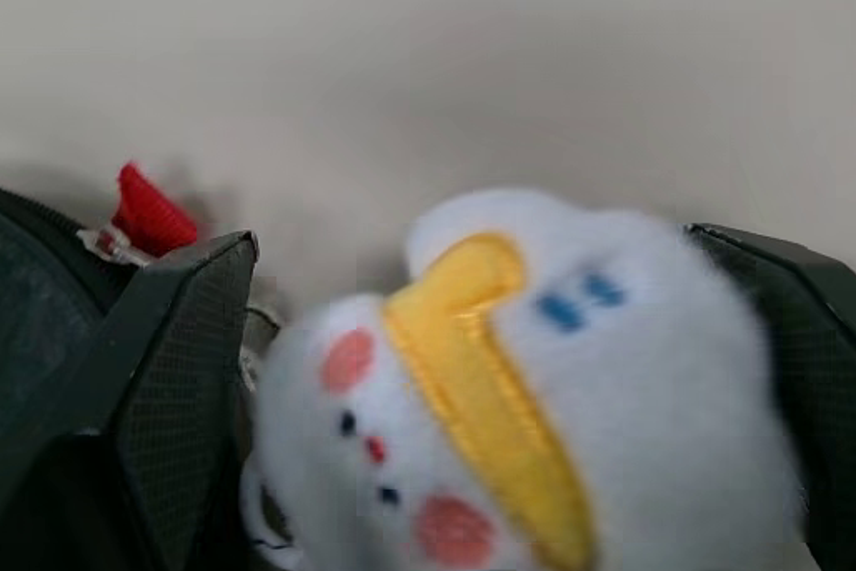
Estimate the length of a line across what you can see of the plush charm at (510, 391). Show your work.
Actual size ≈ 6.5 cm
Edges: (259, 393), (771, 389)
Apparent size = sqrt((771 - 259)^2 + (393 - 389)^2) = 512 px
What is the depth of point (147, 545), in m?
0.063
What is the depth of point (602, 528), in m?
0.071
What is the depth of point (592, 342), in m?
0.076
